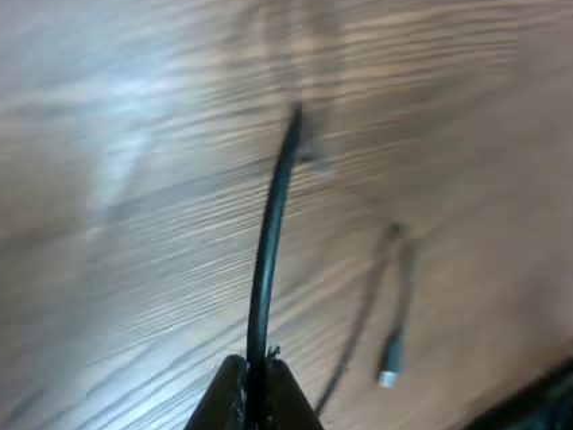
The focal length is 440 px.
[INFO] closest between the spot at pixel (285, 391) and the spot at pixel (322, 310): the spot at pixel (285, 391)
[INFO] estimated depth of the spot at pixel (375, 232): 34.4 cm
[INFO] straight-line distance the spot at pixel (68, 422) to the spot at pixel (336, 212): 22.5 cm
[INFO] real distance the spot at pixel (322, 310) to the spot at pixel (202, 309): 9.3 cm
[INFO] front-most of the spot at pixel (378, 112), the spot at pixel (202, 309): the spot at pixel (202, 309)
